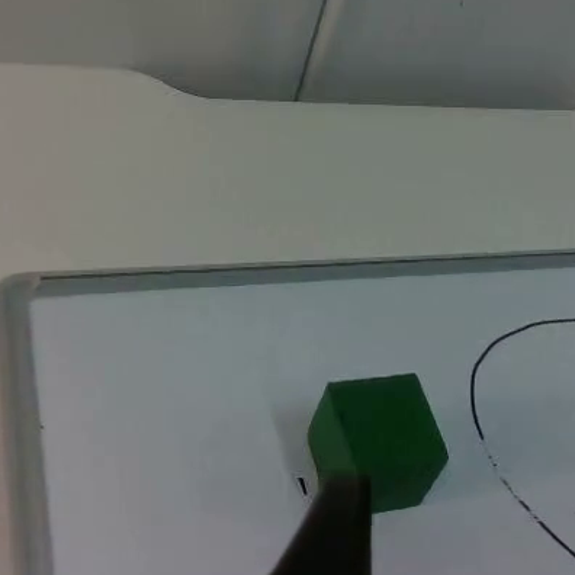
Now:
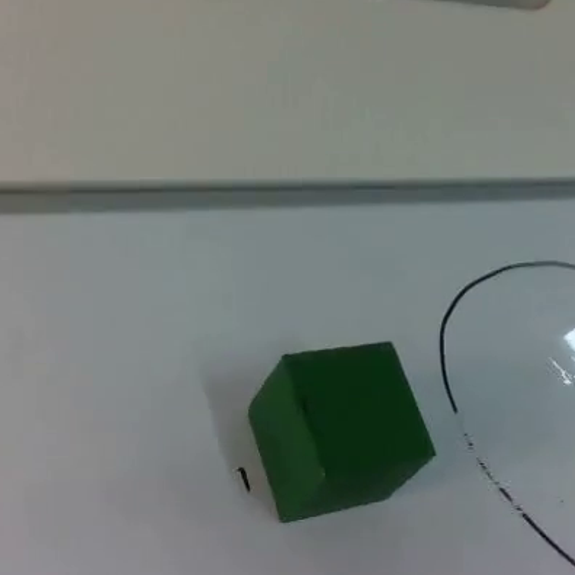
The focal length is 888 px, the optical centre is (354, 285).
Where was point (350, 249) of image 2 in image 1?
[395, 310]
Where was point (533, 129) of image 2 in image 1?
[565, 209]
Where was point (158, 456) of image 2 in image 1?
[236, 466]
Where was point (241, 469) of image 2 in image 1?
[300, 479]
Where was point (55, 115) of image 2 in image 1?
[163, 216]
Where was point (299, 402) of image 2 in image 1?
[338, 416]
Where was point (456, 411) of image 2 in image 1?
[483, 439]
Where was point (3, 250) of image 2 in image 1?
[123, 315]
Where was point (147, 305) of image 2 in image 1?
[229, 355]
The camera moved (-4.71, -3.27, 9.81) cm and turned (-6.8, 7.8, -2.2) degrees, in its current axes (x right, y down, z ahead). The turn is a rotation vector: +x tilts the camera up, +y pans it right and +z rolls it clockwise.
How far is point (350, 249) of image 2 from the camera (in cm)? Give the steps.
Same point in image 1: (395, 310)
Lens distortion: small
Corrected for the turn = (395, 310) rotated by (6.8, -7.8, 2.2) degrees = (275, 203)
Parallax in x = 275 - 350 = -75 px
Pixels from centre = 275 - 354 = -79 px
Depth = (focal length · move right - pixels from centre · move ahead) / parallax = (888 · (-4.71) - (-79) · 9.81) / (-75) = (-4182.48 - (-774.99)) / (-75) = -3407.49 / (-75) = 45.4 cm
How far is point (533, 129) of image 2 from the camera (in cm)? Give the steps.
Same point in image 1: (565, 209)
Lens distortion: small
Corrected for the turn = (565, 209) rotated by (6.8, -7.8, 2.2) degrees = (448, 110)
Parallax in x = 448 - 533 = -85 px
Pixels from centre = 448 - 354 = 94 px
Depth = (focal length · move right - pixels from centre · move ahead) / parallax = (888 · (-4.71) - 94 · 9.81) / (-85) = (-4182.48 - 922.14) / (-85) = -5104.62 / (-85) = 60.1 cm
